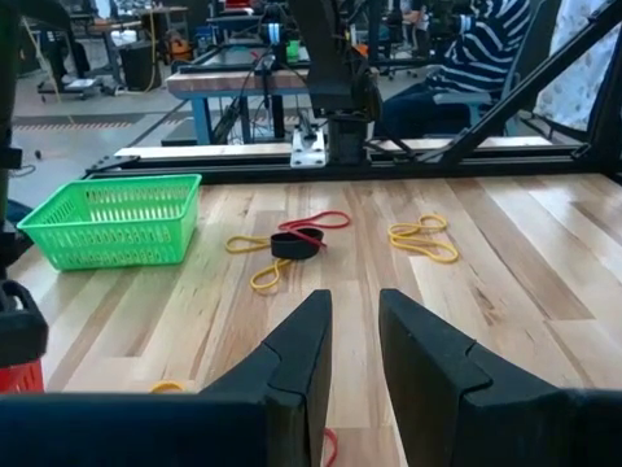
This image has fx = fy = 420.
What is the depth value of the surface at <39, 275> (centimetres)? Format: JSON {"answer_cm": 41.5}
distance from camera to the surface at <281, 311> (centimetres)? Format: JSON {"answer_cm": 35.2}
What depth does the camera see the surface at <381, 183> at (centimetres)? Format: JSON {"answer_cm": 58.3}
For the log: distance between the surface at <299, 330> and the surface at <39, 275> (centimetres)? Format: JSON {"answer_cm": 42.8}
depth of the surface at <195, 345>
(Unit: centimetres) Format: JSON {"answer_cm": 32.1}
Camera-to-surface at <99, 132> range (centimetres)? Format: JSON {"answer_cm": 387.5}
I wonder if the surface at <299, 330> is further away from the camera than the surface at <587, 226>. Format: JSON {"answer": false}
